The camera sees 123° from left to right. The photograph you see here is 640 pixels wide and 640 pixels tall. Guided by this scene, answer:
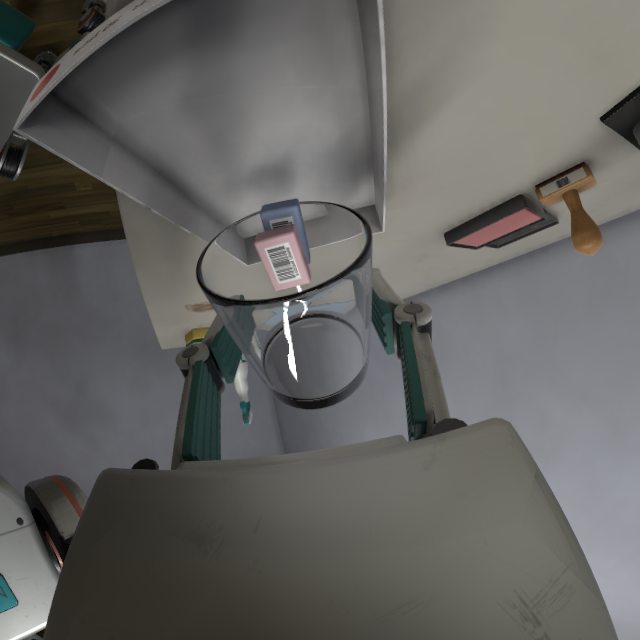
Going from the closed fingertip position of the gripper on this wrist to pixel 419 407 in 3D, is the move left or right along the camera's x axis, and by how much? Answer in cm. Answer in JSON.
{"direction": "right", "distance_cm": 3.8}

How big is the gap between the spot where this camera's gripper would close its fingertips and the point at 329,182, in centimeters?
8.7

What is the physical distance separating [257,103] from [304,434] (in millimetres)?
1567

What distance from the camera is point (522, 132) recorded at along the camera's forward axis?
0.13m

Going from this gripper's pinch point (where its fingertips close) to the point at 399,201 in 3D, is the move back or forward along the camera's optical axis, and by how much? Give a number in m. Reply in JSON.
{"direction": "forward", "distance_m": 0.053}

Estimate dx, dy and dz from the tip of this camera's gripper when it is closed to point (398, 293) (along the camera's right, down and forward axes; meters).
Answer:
(0.196, -0.058, 0.516)

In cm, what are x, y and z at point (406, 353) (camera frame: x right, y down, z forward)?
(3.0, 1.2, 10.1)

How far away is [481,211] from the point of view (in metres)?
0.26

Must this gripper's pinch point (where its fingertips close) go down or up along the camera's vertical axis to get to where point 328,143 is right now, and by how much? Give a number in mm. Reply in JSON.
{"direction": "up", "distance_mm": 89}

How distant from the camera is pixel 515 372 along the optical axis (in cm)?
52.5

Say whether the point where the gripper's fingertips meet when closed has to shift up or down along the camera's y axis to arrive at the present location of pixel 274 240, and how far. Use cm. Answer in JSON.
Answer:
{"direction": "up", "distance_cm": 3.3}

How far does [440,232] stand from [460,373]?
45.9 centimetres

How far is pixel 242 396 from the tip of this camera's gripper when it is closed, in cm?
76.7

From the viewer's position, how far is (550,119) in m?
0.12

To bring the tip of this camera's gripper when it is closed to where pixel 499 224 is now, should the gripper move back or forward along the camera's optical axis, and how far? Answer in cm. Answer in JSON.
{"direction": "forward", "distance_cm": 9.4}

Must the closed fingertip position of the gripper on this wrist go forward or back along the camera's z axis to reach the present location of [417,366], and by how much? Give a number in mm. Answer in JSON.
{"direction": "back", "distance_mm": 78}

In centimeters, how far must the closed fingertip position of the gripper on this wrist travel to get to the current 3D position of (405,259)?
27.8

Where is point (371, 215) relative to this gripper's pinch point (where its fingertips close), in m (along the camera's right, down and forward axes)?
(0.050, -0.077, 0.049)

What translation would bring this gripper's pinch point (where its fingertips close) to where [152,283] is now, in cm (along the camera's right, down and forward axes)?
(-17.6, -3.5, 12.1)

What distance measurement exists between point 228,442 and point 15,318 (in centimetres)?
161.2
